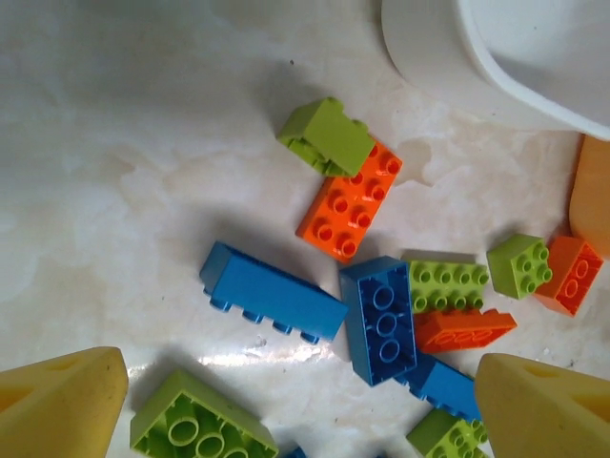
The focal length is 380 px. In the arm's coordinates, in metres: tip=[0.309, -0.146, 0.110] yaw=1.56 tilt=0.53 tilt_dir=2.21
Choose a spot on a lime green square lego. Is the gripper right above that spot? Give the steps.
Lime green square lego: at (335, 143)
Going straight down, the gripper lands at: (232, 294)
Offset right in the picture ≈ 0.045 m
Offset up in the picture ≈ 0.061 m
Picture right, in the arm's axes = (cos(yaw), sin(yaw)) = (cos(1.56), sin(1.56)) = (0.011, 1.000)
Picture up, in the arm's axes = (-sin(yaw), cos(yaw)) = (-1.000, 0.011)
Move = offset right * picture right + offset up * picture up = 0.045 * (0.011, 1.000) + 0.061 * (-1.000, 0.011) = (-0.061, 0.046) m
New position = tip + move = (0.309, -0.146) + (-0.061, 0.046) = (0.248, -0.100) m
Length of the move = sqrt((-0.061)^2 + 0.046^2) = 0.076 m
Lined up (within 0.02 m)? 0.076 >= 0.02, so no
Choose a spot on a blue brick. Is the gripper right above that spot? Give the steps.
Blue brick: at (235, 279)
Going straight down, the gripper lands at: (232, 294)
Offset right in the picture ≈ 0.002 m
Offset up in the picture ≈ 0.006 m
Picture right, in the arm's axes = (cos(yaw), sin(yaw)) = (cos(1.56), sin(1.56)) = (0.011, 1.000)
Picture up, in the arm's axes = (-sin(yaw), cos(yaw)) = (-1.000, 0.011)
Move = offset right * picture right + offset up * picture up = 0.002 * (0.011, 1.000) + 0.006 * (-1.000, 0.011) = (-0.006, 0.002) m
New position = tip + move = (0.309, -0.146) + (-0.006, 0.002) = (0.303, -0.144) m
Length of the move = sqrt((-0.006)^2 + 0.002^2) = 0.006 m
Lined up (within 0.02 m)? 0.006 < 0.02, so yes
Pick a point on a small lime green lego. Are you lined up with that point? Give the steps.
Small lime green lego: at (518, 262)
Going straight down, the gripper lands at: (232, 294)
Offset right in the picture ≈ 0.188 m
Offset up in the picture ≈ -0.005 m, after correcting for the viewing angle (in raw pixels, the point is above the landing spot)
Picture right, in the arm's axes = (cos(yaw), sin(yaw)) = (cos(1.56), sin(1.56)) = (0.011, 1.000)
Picture up, in the arm's axes = (-sin(yaw), cos(yaw)) = (-1.000, 0.011)
Move = offset right * picture right + offset up * picture up = 0.188 * (0.011, 1.000) + (-0.005) * (-1.000, 0.011) = (0.007, 0.188) m
New position = tip + move = (0.309, -0.146) + (0.007, 0.188) = (0.316, 0.042) m
Length of the move = sqrt(0.007^2 + 0.188^2) = 0.188 m
Lined up (within 0.02 m)? 0.188 >= 0.02, so no
